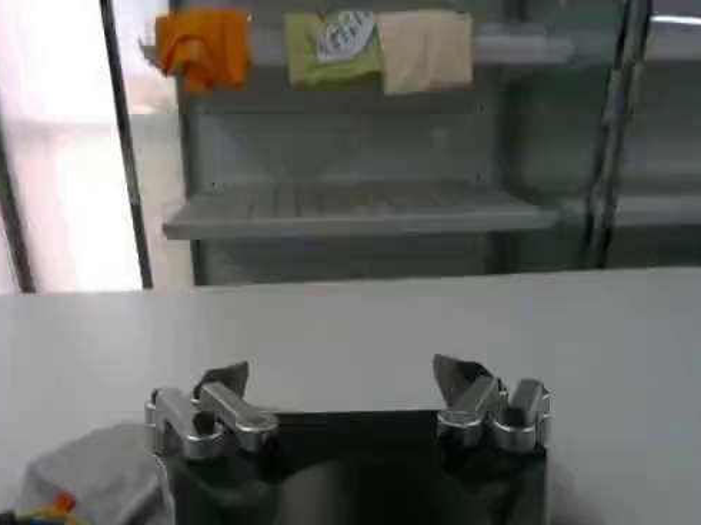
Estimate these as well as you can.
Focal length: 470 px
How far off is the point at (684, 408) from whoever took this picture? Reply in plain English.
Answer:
It's about 32.5 cm away.
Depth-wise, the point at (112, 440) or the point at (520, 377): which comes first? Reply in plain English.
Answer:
The point at (112, 440), I think.
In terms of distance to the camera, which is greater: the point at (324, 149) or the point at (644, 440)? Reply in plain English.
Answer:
I'd go with the point at (324, 149).
